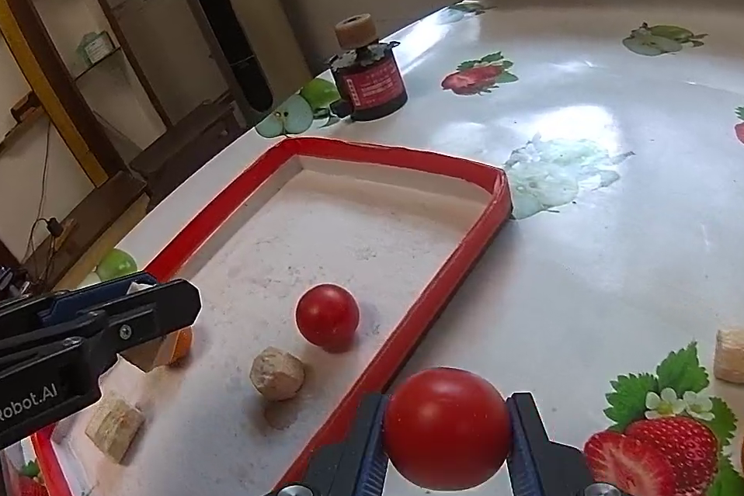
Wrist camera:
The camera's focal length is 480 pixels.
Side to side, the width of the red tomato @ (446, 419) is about 28 mm.
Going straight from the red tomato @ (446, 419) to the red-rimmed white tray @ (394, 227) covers 206 mm.
